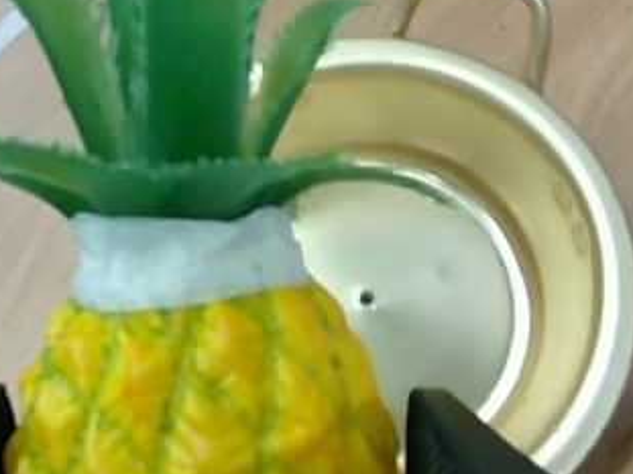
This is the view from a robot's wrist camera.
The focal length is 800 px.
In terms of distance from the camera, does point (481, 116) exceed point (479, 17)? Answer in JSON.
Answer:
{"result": false}
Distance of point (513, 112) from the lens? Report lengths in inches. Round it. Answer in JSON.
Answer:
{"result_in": 10}
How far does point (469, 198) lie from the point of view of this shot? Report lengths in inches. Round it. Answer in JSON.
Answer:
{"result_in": 11}
